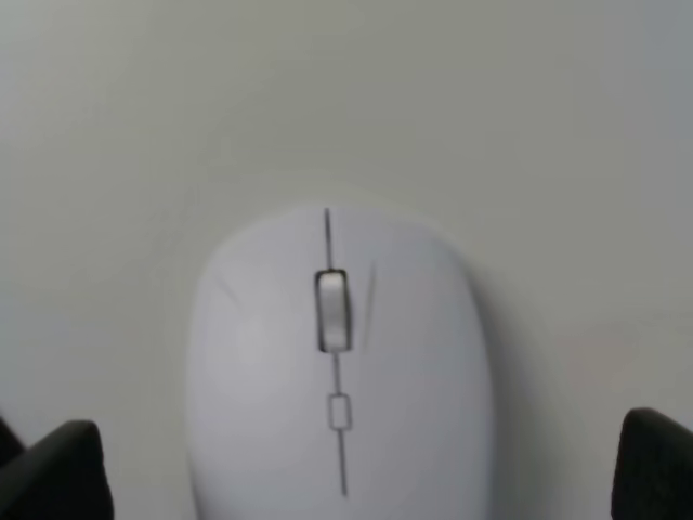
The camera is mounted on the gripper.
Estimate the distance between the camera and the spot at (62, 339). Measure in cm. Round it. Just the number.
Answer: 16
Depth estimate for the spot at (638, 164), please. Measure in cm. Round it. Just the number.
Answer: 15
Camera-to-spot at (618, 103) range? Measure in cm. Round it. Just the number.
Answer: 15
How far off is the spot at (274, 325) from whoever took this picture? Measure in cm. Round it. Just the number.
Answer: 14
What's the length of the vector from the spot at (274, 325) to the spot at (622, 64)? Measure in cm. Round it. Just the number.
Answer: 10
